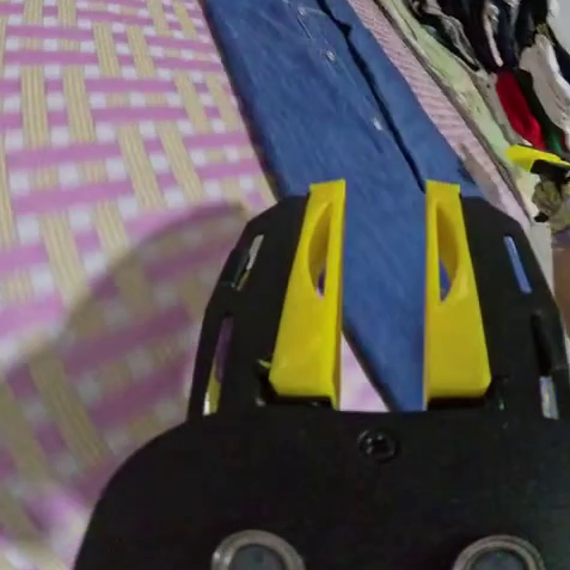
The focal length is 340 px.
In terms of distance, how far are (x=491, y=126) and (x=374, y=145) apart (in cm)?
59.0

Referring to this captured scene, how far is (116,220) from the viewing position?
0.678 feet

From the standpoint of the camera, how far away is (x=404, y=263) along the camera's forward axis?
34.4cm

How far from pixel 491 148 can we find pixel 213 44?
726 mm

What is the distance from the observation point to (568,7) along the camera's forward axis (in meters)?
1.013

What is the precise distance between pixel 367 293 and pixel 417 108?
383 mm

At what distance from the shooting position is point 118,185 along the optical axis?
0.697 feet

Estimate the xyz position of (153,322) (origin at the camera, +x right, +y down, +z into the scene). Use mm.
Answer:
(-78, 24, 202)

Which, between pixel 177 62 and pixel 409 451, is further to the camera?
pixel 177 62

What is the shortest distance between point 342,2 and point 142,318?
0.650m

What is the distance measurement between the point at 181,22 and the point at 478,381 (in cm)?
39.2

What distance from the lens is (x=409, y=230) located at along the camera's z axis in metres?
0.371

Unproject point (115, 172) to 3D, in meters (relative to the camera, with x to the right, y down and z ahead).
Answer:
(-0.119, -0.066, 0.213)

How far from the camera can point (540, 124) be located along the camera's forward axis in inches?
25.48

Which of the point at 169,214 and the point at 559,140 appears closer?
the point at 169,214

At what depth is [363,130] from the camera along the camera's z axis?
394 millimetres

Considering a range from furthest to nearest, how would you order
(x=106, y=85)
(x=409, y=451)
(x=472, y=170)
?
(x=472, y=170) → (x=106, y=85) → (x=409, y=451)

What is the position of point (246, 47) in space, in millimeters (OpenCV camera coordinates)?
(-58, -246, 309)

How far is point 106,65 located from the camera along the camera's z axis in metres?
0.226

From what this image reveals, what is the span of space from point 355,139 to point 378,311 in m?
0.216

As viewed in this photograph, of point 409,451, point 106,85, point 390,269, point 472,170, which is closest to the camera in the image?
point 409,451

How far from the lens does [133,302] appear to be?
0.199 m

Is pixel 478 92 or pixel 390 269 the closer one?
pixel 390 269
